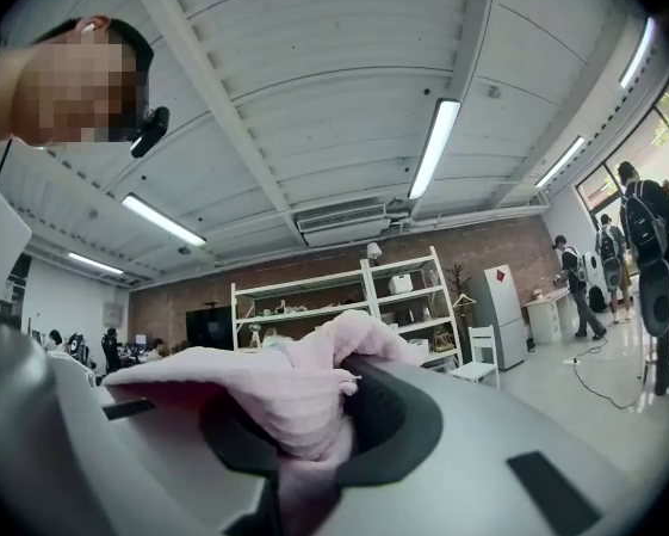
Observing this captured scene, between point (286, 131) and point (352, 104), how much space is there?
0.694 meters

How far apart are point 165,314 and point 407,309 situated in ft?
18.683

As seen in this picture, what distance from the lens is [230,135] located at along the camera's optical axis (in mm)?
1198

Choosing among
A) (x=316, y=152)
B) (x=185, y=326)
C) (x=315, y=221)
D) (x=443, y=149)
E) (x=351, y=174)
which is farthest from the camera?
(x=185, y=326)

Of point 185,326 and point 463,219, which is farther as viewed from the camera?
point 185,326

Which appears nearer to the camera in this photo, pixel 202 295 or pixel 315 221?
pixel 315 221

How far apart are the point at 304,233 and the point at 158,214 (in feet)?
6.887

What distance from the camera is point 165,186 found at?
64.24 inches

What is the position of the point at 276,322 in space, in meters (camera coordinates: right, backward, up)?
(-1.059, -3.121, -1.011)

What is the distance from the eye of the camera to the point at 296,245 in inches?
143.40

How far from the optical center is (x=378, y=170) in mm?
2247

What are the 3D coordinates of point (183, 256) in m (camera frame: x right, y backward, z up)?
(-3.524, -3.407, 0.266)

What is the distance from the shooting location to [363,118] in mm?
1501

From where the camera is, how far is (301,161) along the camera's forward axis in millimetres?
1917

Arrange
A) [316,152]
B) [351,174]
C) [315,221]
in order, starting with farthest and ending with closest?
[315,221]
[351,174]
[316,152]

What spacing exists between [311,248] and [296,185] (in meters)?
1.359

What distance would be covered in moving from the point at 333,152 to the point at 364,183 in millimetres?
754

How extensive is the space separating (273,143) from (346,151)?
32.60 inches

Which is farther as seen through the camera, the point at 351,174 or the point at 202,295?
the point at 202,295

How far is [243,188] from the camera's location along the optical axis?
2092mm

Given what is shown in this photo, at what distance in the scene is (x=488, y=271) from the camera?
242.4 cm

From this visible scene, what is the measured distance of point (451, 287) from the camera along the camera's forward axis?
9.873 ft

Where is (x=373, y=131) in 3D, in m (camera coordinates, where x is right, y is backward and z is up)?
(0.447, -1.668, 1.473)
